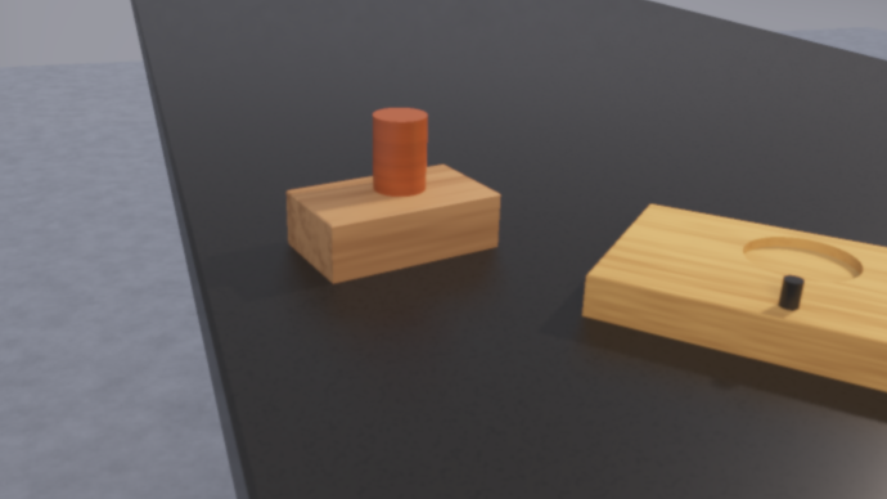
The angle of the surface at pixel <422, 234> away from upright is 0°.
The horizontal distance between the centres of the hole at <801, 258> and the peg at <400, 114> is 144mm.
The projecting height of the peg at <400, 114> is 29mm.
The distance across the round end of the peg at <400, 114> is 20mm.
